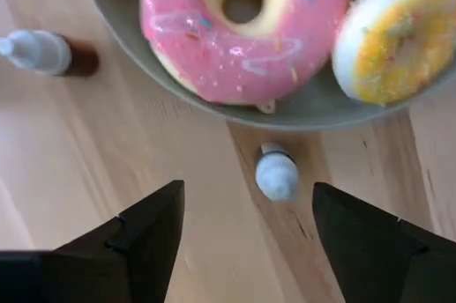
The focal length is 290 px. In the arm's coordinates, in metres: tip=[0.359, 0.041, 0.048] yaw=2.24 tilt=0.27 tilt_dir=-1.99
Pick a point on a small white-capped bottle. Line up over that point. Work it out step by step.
Small white-capped bottle: at (275, 170)
Spot straight below the gripper: (255, 192)
Gap right in the image ≈ 0.008 m
Gap up in the image ≈ 0.009 m
Image right, in the arm's axes = (cos(yaw), sin(yaw)) = (cos(2.24), sin(2.24)) = (-0.620, 0.784)
Image up, in the arm's axes = (-sin(yaw), cos(yaw)) = (-0.784, -0.620)
Move = gap right · image right + gap up · image up = 0.008 · (-0.620, 0.784) + 0.009 · (-0.784, -0.620) = (-0.012, 0.001) m
Goal = tip + move = (0.359, 0.041) + (-0.012, 0.001) = (0.347, 0.042) m
Distance to move = √((-0.012)² + 0.001²) = 0.012 m
Lined up before moving (within 0.02 m)? 0.012 < 0.02, so yes
